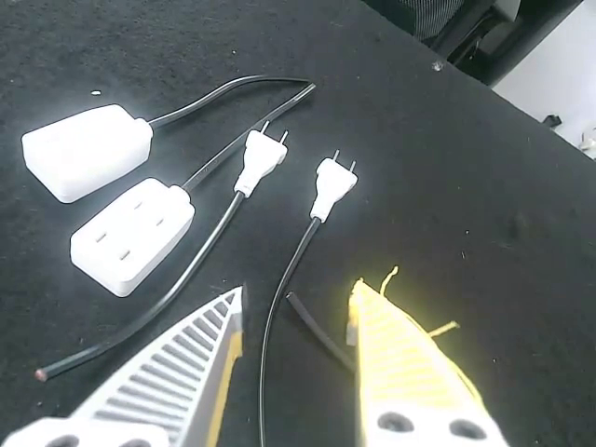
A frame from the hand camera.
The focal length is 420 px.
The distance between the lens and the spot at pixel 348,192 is 0.26 meters.
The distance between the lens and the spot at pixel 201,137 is 0.24 meters.
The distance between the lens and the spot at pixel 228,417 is 0.18 meters.
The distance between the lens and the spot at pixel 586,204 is 0.35 meters.
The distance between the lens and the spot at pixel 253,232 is 0.22 meters.
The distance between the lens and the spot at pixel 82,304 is 0.18 meters.
